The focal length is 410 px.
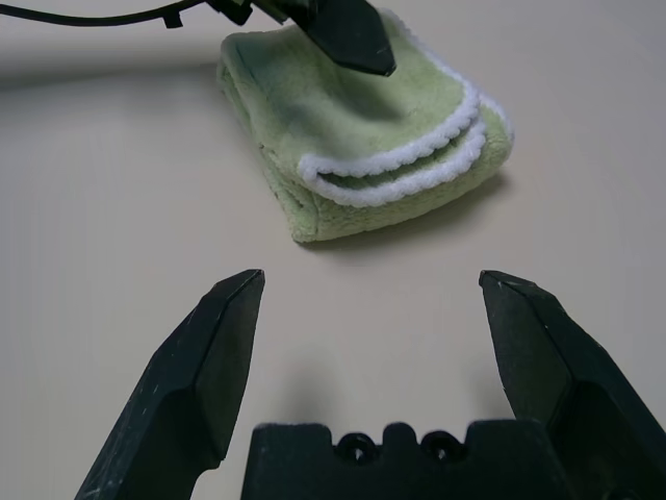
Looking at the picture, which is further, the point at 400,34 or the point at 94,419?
the point at 400,34

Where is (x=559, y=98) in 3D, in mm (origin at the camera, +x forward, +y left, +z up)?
(328, -185, 123)

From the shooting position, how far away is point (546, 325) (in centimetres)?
8.9

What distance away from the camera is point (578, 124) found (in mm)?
306

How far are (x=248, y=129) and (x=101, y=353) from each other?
155mm

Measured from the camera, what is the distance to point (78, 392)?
0.512ft

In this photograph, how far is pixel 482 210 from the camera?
9.37 inches

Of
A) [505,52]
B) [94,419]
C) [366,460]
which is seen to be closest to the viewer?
[366,460]

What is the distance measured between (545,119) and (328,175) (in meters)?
0.205

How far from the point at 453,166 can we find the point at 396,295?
0.231 ft

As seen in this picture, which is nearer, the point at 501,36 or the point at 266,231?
the point at 266,231

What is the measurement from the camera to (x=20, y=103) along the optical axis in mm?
263

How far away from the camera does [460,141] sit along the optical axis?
0.213 meters

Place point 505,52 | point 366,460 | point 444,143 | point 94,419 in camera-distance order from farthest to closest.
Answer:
point 505,52, point 444,143, point 94,419, point 366,460

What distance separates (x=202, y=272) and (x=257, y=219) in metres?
0.042

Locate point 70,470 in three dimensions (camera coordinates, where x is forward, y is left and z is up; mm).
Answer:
(140, 90, -76)

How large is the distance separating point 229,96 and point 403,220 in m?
0.151

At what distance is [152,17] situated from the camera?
1.069 feet

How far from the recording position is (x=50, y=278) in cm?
18.5

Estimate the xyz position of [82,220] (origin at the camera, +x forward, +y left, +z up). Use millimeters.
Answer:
(208, 126, 16)

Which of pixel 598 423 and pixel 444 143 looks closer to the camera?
pixel 598 423

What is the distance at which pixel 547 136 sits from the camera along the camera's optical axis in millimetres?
293

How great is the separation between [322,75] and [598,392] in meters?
0.214
